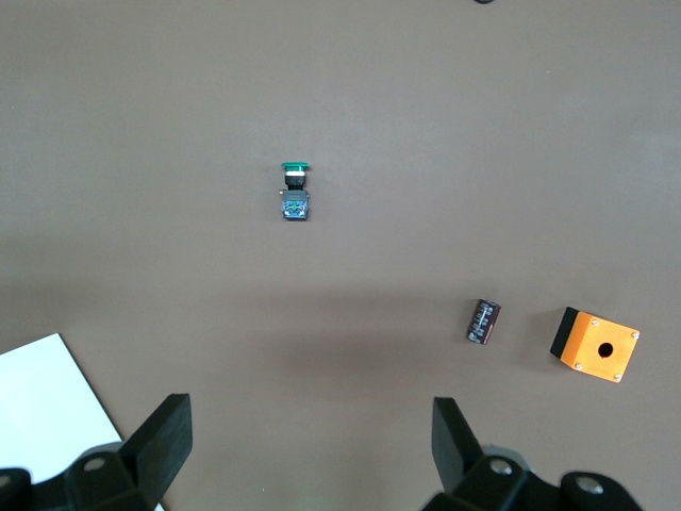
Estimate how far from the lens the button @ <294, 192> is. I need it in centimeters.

57.0

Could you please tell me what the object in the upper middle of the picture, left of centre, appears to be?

A push button switch

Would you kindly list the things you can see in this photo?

Push button switch, small dark cylinder, orange and black box, white panel, black gripper fingers, part of a dark object at the top edge

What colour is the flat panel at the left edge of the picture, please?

White

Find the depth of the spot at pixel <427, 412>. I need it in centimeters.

63.7

